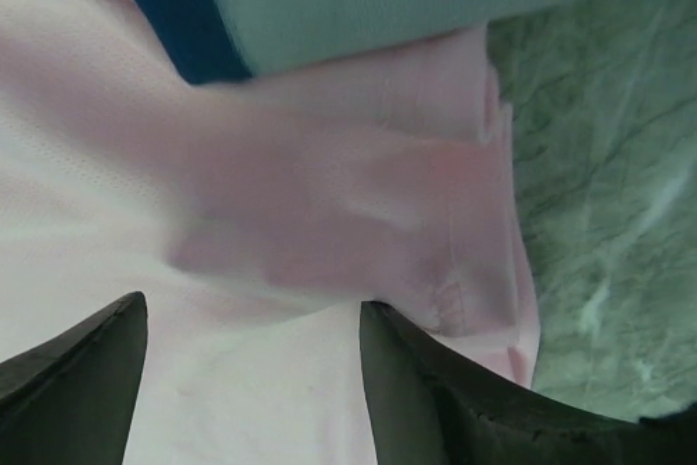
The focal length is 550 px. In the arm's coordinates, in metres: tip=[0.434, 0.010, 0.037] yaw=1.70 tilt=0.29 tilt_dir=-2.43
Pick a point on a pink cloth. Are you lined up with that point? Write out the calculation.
Pink cloth: pixel (21, 170)
Where the gripper would land: (269, 242)
Gap right in the picture ≈ -0.076 m
Gap up in the picture ≈ 0.022 m
Picture right, in the arm's axes = (cos(yaw), sin(yaw)) = (cos(1.70), sin(1.70)) = (-0.129, 0.992)
Picture up, in the arm's axes = (-sin(yaw), cos(yaw)) = (-0.992, -0.129)
Move = gap right · picture right + gap up · picture up = -0.076 · (-0.129, 0.992) + 0.022 · (-0.992, -0.129) = (-0.012, -0.078) m
Target = tip + move = (0.434, 0.010) + (-0.012, -0.078) = (0.422, -0.068) m
Distance to move = √((-0.012)² + (-0.078)²) = 0.079 m
Lined up (within 0.02 m)? 0.079 ≥ 0.02, so no
